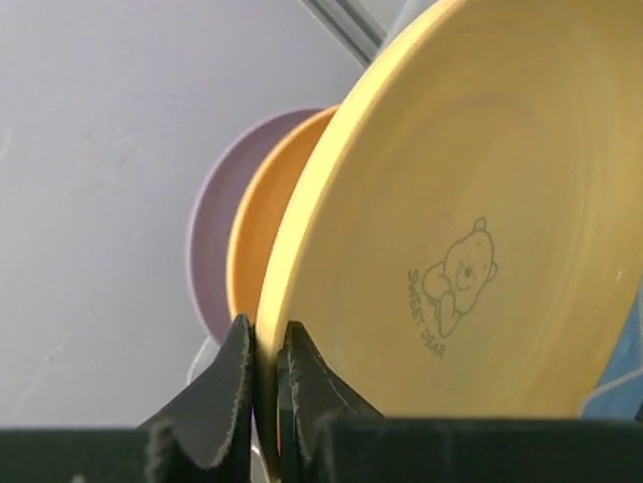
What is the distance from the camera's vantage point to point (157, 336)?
0.546 meters

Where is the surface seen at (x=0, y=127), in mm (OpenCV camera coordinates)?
(-257, -91, 449)

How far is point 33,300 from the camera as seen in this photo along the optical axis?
1.573 feet

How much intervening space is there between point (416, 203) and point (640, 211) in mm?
109

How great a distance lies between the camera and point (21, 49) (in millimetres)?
451

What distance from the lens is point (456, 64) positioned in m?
0.155

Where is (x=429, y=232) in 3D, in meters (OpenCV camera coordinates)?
(0.032, -0.003, 0.176)

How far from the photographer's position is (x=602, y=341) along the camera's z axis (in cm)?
23.4

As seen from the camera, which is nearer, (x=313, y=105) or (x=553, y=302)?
(x=553, y=302)

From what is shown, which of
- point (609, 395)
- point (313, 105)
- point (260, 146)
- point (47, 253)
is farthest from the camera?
point (313, 105)

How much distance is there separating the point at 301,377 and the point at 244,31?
1.686ft

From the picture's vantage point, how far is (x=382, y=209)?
0.160 m

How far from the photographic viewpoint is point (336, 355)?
0.159m

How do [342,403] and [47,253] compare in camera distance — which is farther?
[47,253]

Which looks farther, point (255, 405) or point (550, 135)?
point (550, 135)

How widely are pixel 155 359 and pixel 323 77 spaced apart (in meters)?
0.334

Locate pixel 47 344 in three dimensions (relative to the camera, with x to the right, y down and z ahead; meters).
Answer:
(-0.240, 0.091, 0.491)

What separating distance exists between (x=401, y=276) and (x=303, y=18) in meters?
0.480

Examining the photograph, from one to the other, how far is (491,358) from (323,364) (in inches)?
4.75

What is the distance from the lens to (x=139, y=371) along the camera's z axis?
54.0cm

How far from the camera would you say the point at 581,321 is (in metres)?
0.229

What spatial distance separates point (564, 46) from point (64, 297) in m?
0.448

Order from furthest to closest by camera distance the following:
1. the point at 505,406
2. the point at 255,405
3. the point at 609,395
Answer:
the point at 609,395 > the point at 505,406 > the point at 255,405
